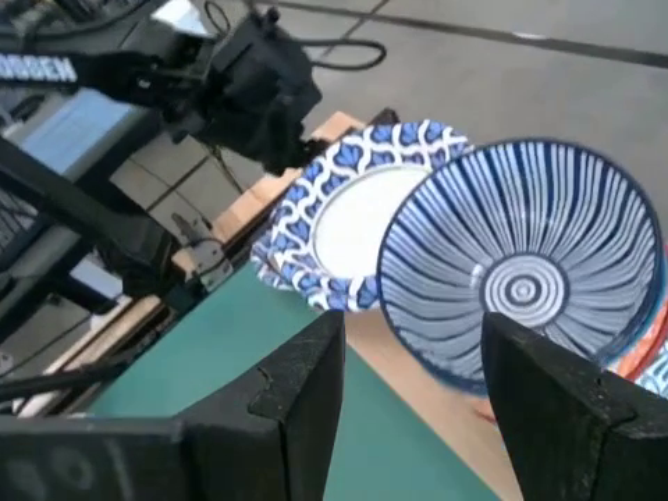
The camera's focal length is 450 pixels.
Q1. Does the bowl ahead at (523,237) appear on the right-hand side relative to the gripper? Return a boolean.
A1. true

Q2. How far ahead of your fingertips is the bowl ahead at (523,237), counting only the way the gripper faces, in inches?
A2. 4.8 inches

